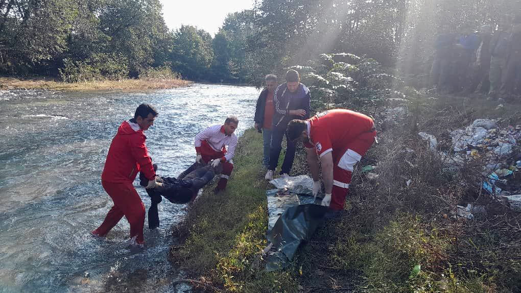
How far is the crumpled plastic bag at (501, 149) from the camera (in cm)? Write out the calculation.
Opposite edges: (493, 150), (512, 150)
Actual size ≈ 29.1 cm
Size in pixels = 512 - 493 = 19 px
Focal length ≈ 320 px
Distance = focal length · actual size / size in pixels = 320 · 29.1 / 19 = 490.1 cm
